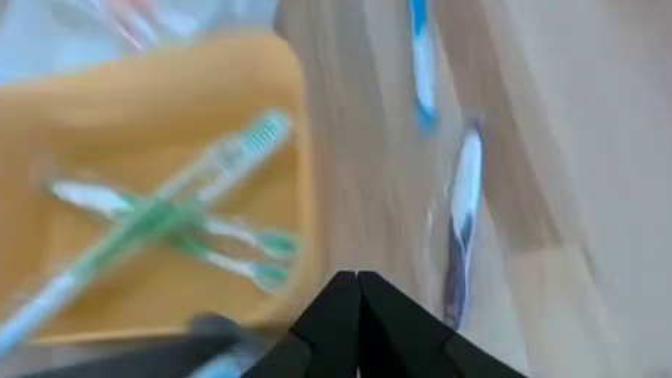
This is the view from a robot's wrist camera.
1. What's the depth of the surface at (336, 200) in this frame?
27.7 centimetres
2. What distance separates the surface at (560, 129) from the surface at (336, 200)?
12.8 centimetres
3. Depth estimate for the surface at (49, 213), please.
29.2 centimetres
4. Which is closest to the camera between the surface at (358, 115) and the surface at (505, 245)?
The surface at (505, 245)
